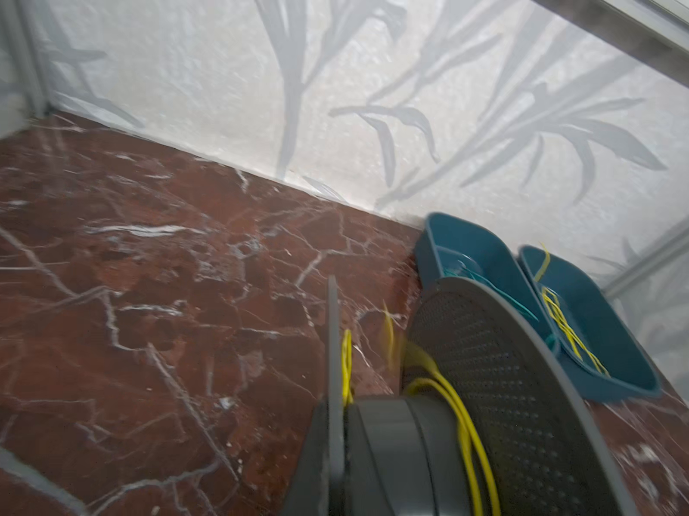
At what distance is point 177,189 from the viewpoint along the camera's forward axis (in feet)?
1.378

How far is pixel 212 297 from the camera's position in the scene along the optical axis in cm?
32.8

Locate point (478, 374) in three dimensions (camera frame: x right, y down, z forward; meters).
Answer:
(0.054, 0.044, 0.119)

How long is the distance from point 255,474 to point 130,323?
0.178 meters

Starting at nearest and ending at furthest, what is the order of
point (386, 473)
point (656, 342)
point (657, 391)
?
point (386, 473), point (657, 391), point (656, 342)

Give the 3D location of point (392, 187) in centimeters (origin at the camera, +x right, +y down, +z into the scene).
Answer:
(9.3, -13.0, 57.4)

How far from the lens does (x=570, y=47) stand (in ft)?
1.406

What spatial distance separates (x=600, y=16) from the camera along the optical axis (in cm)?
40.5

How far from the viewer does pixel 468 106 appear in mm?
480

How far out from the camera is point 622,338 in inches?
18.58

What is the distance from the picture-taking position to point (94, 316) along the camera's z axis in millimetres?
272

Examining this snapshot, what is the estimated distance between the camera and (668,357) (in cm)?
60.9

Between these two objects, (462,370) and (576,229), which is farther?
(576,229)

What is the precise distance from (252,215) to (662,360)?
0.857 m

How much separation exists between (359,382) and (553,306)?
0.419 m

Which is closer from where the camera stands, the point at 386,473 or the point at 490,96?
the point at 386,473

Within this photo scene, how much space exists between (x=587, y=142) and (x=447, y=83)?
275mm
